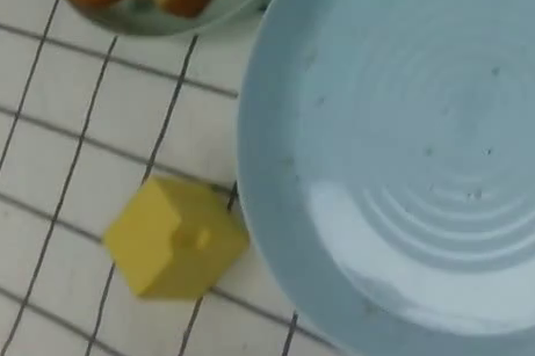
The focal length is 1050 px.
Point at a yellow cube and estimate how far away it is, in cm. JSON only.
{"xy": [173, 239], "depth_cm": 40.1}
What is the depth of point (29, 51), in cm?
52.4
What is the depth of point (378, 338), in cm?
36.9
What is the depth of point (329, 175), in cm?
40.8
